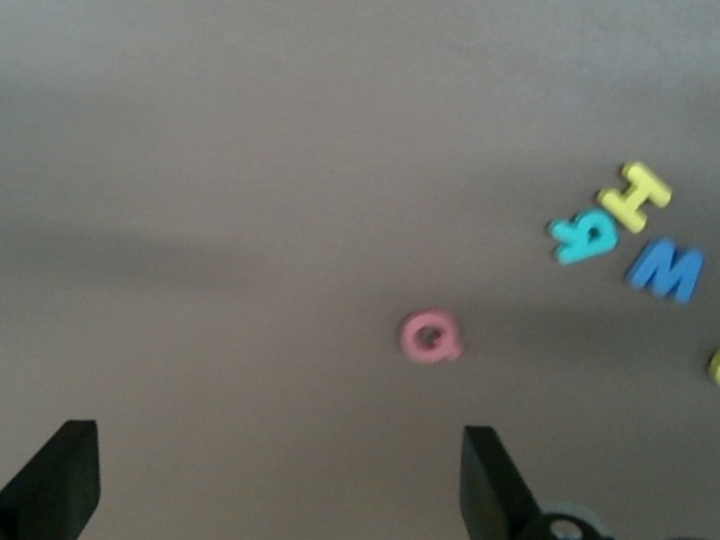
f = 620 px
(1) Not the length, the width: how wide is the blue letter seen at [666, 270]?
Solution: Approx. 3.9 cm
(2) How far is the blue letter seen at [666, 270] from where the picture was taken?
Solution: Approx. 36.8 cm
